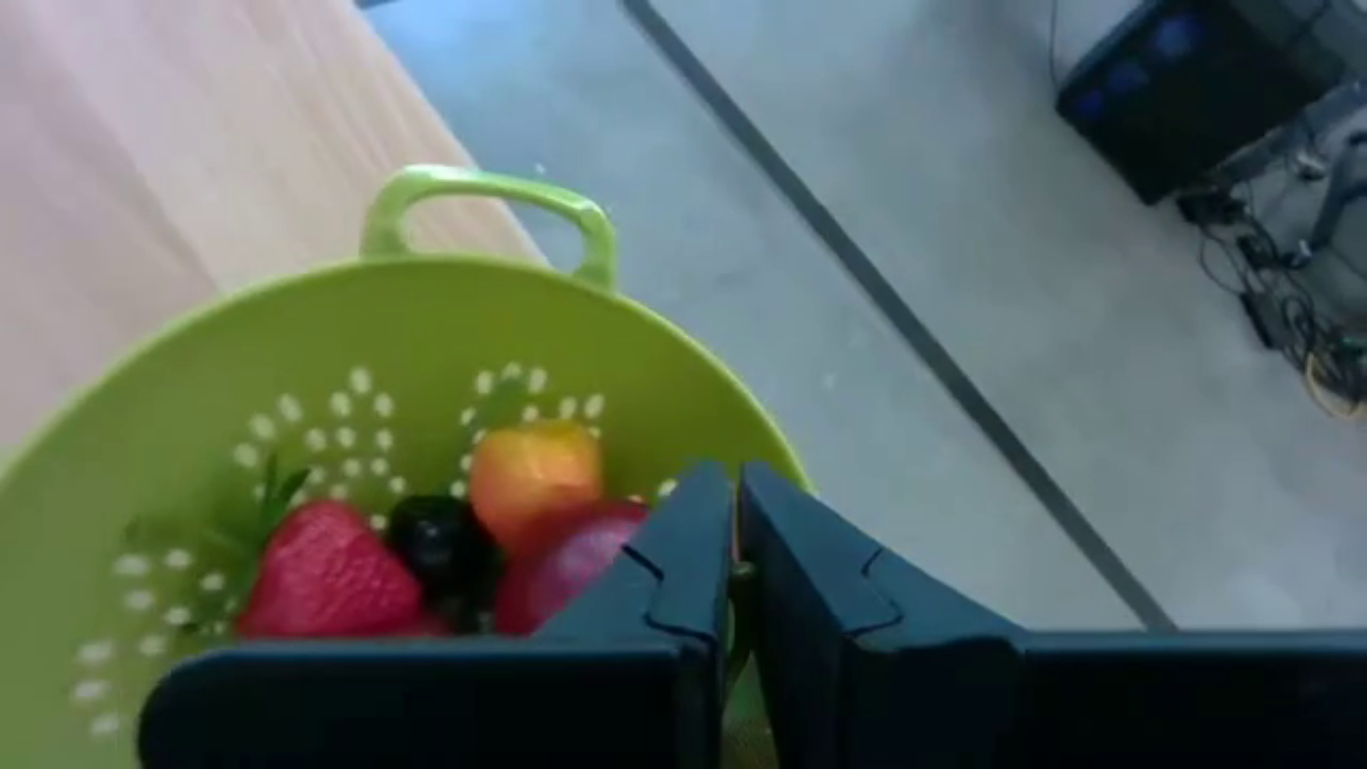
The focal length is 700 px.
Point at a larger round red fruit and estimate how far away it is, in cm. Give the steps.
Pixel: (547, 575)
Endpoints: (496, 619), (630, 502)
Apparent size = sqrt((630 - 496)**2 + (619 - 502)**2) = 178 px
Real size ~ 3.5 cm
Depth = focal length * real size / apparent size = 700 * 3.5 / 178 = 13.8 cm
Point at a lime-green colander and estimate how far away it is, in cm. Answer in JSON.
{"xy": [349, 372], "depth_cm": 14.8}
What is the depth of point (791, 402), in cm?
144.9
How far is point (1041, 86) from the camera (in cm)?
225.6
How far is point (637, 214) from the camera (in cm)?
150.1
